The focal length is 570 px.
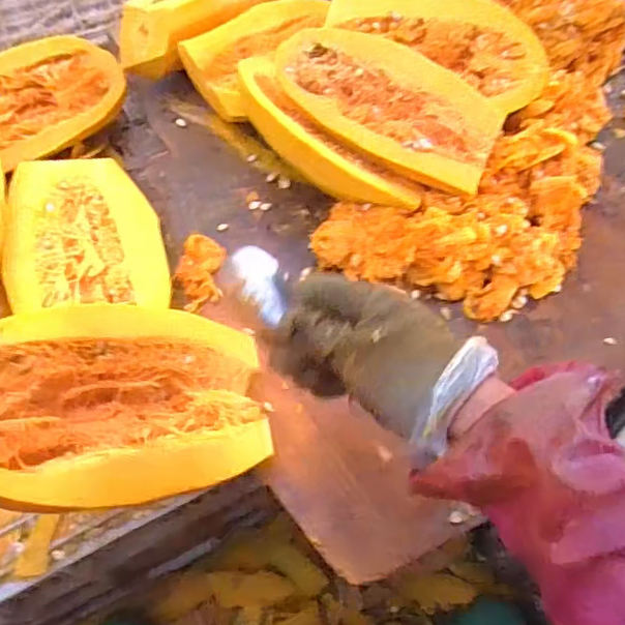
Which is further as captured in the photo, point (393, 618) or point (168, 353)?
point (393, 618)

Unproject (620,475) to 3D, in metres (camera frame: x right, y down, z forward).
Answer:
(0.133, 0.071, 0.248)

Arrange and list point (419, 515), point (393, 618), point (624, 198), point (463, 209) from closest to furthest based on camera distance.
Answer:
point (419, 515)
point (463, 209)
point (624, 198)
point (393, 618)

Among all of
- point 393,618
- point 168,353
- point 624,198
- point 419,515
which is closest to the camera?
point 168,353

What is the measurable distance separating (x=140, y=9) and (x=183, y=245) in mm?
257

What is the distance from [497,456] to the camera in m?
0.260

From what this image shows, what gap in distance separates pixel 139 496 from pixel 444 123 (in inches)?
15.14

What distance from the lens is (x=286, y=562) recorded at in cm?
63.5

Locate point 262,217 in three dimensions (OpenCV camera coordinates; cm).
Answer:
(-4.7, -8.9, 54.1)

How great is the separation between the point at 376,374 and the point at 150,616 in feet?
1.692

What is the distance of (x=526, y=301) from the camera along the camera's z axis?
50.0cm

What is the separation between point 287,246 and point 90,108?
0.237 meters

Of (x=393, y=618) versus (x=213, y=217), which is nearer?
(x=213, y=217)

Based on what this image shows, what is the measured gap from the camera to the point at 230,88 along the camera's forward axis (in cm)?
54.4

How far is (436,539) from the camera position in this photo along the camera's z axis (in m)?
0.423

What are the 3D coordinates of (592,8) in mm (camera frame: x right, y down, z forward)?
(290, -314, 593)

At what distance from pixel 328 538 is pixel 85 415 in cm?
19.4

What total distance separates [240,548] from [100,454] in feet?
1.213

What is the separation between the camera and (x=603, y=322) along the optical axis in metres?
0.501

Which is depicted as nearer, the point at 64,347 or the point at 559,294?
the point at 64,347

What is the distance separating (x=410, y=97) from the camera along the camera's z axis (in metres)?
0.506

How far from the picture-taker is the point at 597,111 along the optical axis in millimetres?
576

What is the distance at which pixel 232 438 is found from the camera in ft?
1.305
